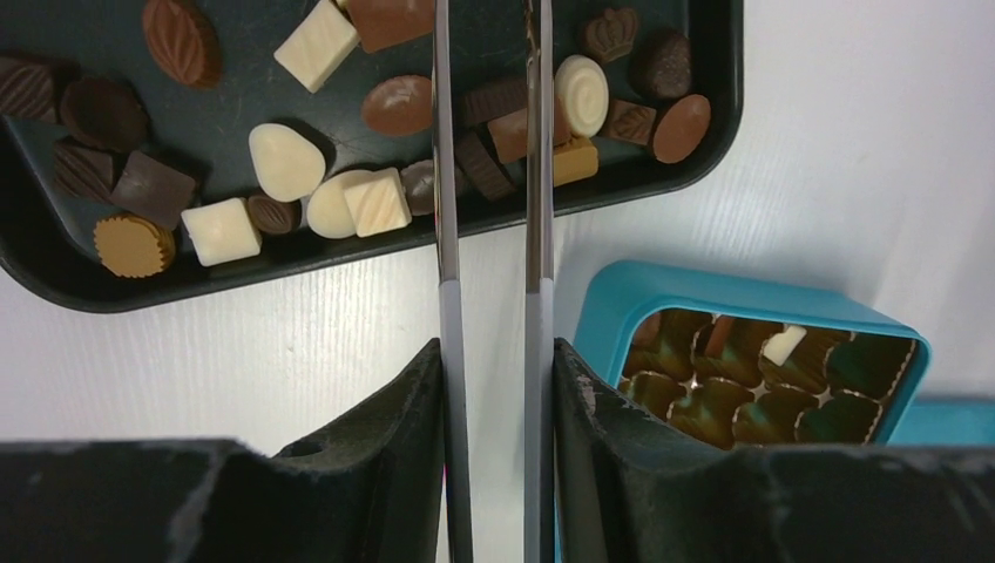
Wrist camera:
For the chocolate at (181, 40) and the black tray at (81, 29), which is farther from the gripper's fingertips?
The black tray.
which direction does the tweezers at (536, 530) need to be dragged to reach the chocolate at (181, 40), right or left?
Left.
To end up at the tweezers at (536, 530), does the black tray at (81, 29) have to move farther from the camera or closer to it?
Closer.
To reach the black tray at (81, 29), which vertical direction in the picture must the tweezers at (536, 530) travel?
Up.
